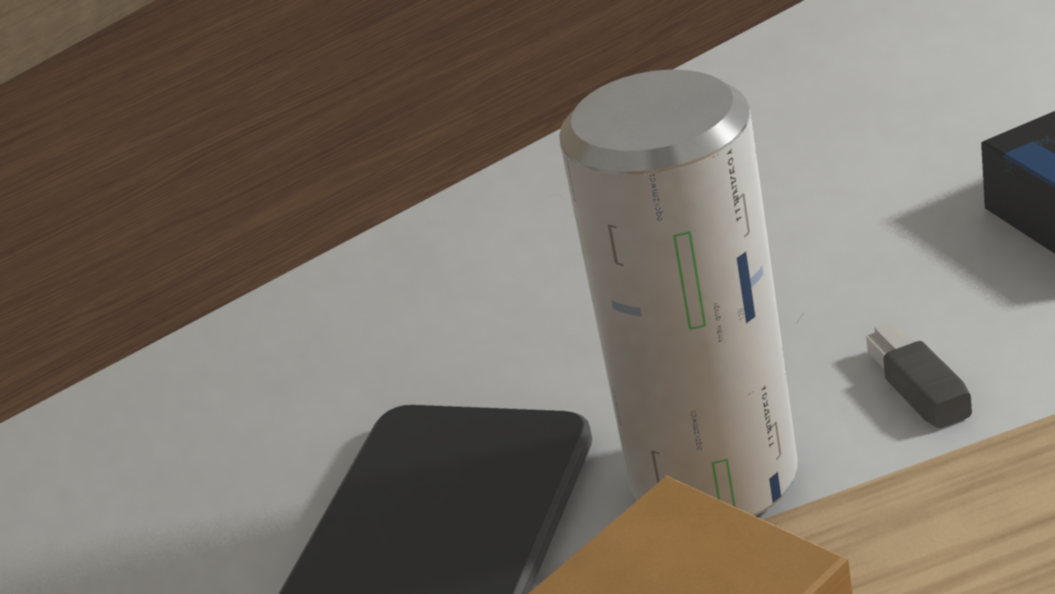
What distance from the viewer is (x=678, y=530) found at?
0.474 metres

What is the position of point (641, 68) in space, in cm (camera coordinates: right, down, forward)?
(16.6, -33.3, 261.7)

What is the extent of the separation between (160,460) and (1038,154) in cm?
32.9

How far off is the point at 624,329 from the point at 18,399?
181.0cm

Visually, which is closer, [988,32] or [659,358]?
[659,358]

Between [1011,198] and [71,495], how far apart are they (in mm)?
350

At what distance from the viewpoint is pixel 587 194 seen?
491 mm

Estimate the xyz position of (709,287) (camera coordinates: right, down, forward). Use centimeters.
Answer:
(5.0, -0.3, 49.7)

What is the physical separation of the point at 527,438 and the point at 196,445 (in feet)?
0.418

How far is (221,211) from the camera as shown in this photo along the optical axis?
2498 millimetres

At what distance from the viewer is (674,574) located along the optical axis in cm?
46.1

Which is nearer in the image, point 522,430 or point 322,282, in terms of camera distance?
point 522,430

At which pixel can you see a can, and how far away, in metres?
(683, 284), 0.495 metres

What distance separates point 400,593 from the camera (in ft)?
1.770

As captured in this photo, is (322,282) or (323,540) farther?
(322,282)

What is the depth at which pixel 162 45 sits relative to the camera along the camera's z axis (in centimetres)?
301.6

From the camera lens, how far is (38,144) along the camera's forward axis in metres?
2.788

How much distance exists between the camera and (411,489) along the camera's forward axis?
58.0cm
